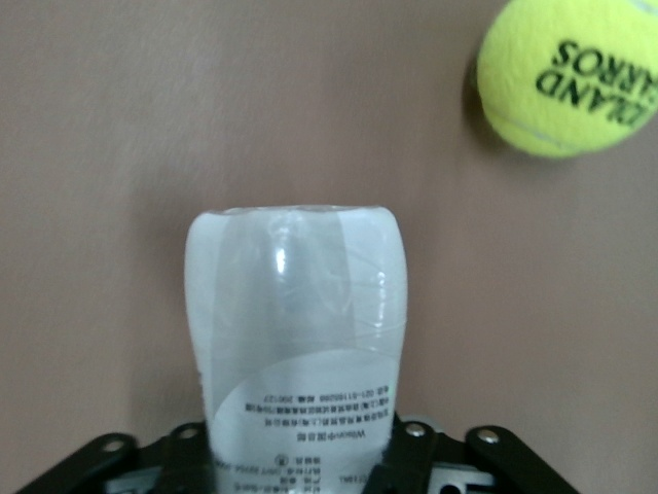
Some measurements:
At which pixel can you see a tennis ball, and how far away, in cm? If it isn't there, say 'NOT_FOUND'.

(571, 76), 13.4 centimetres

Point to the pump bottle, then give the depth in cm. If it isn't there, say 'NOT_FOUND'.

NOT_FOUND

